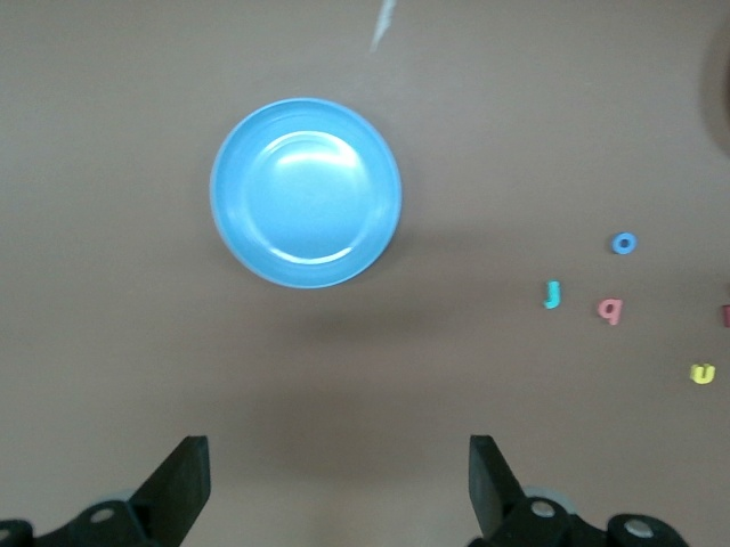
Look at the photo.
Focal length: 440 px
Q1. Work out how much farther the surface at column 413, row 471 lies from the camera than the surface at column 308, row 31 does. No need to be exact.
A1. 13 centimetres

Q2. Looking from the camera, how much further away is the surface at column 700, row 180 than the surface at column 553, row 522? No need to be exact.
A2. 39 centimetres

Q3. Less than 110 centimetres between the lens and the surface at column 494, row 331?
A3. Yes

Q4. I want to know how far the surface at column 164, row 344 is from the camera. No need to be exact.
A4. 53 centimetres

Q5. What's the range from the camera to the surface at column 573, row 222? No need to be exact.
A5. 50 centimetres

